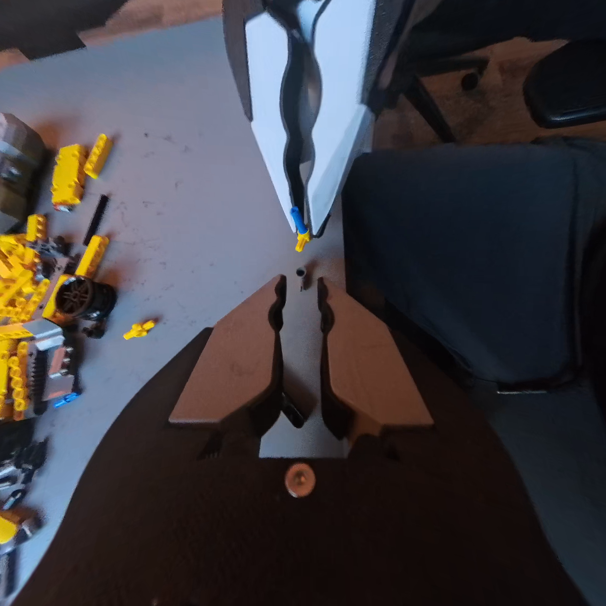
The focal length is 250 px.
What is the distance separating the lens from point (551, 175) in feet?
0.806

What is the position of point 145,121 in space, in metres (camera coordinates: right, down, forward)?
(-0.146, -0.168, 0.235)

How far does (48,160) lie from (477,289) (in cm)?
43.3

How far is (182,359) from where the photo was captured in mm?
82

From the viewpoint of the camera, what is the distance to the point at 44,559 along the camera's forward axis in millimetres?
43

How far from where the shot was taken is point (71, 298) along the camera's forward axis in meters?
0.181

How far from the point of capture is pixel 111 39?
1.006 ft

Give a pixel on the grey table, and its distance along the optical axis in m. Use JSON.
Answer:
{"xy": [196, 164], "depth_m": 0.214}

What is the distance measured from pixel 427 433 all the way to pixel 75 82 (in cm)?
42.5

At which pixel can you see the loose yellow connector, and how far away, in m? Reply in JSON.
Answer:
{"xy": [139, 329], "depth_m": 0.179}

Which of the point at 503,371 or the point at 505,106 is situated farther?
the point at 505,106

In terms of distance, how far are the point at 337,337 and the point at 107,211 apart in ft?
0.781

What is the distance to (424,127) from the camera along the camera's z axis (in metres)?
0.933

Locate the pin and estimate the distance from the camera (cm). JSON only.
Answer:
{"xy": [300, 231], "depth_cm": 14.7}

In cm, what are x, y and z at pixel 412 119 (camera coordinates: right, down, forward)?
(41.0, -68.6, 95.0)

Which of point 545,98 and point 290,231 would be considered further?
point 545,98

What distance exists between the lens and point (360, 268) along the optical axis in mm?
319

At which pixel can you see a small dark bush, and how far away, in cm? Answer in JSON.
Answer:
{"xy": [301, 272], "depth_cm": 17.2}

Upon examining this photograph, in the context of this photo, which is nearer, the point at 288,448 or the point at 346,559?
the point at 346,559

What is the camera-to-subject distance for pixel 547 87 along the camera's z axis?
0.228m

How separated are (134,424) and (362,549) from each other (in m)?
0.057
